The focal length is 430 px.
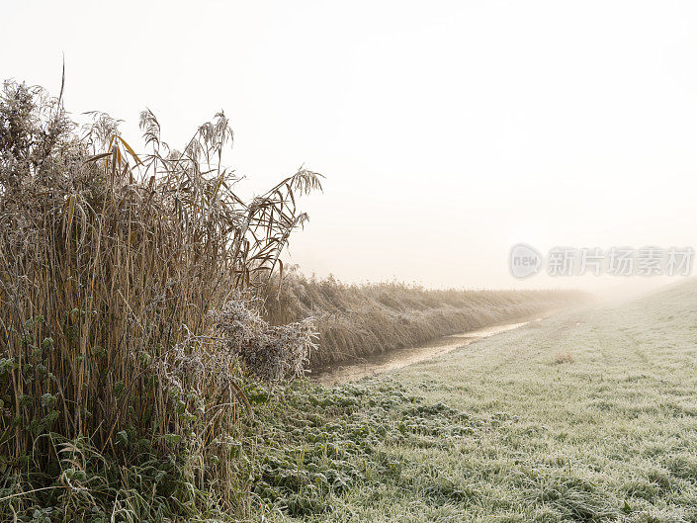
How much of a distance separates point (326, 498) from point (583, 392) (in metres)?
5.29

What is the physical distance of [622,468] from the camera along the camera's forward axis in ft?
13.4

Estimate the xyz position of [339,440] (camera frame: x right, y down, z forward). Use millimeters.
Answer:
(-96, 1882, 4549)

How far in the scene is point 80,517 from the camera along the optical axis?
7.57 ft

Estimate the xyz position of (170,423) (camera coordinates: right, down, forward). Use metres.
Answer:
(-1.14, 1.03, 2.73)

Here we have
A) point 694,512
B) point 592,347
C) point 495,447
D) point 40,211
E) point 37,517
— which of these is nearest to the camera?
point 37,517

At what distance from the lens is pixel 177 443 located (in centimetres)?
259

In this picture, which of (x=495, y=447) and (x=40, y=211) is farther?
(x=495, y=447)

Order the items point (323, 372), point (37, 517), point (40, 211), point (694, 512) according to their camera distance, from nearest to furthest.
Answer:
1. point (37, 517)
2. point (40, 211)
3. point (694, 512)
4. point (323, 372)

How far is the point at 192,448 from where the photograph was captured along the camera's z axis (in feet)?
8.69

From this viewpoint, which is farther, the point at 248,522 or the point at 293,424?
the point at 293,424

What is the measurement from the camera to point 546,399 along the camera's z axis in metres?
6.58

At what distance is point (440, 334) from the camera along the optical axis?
15.8 meters

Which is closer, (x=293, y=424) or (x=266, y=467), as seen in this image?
(x=266, y=467)

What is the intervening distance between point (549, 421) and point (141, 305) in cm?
513

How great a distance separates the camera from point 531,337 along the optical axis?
14.0m

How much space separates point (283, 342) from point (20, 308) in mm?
1538

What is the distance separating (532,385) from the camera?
7.49 m

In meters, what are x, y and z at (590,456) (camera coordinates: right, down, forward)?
(2.39, 1.93, 4.36)

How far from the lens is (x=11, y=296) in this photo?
2368mm

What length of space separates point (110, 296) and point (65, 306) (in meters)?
0.28

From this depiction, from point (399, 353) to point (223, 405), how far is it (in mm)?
9750

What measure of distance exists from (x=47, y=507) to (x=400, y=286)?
1660 centimetres
